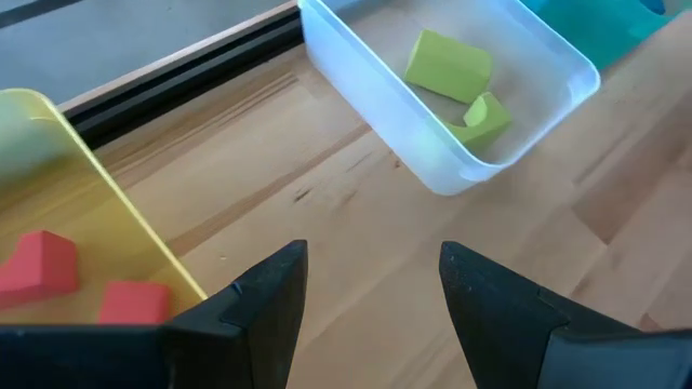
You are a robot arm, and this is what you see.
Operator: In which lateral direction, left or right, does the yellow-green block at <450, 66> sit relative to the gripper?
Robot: Right.
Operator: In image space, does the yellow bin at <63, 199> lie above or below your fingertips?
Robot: Above.
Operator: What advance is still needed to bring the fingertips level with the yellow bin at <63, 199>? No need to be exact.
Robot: ~10 cm.
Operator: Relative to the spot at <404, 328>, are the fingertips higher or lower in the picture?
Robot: Higher.
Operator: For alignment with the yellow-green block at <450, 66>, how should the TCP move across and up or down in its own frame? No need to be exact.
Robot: Right: 7 cm / up: 6 cm.
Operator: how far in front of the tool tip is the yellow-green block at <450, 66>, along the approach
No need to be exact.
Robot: ~19 cm.
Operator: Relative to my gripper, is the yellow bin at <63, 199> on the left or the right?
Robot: Left.
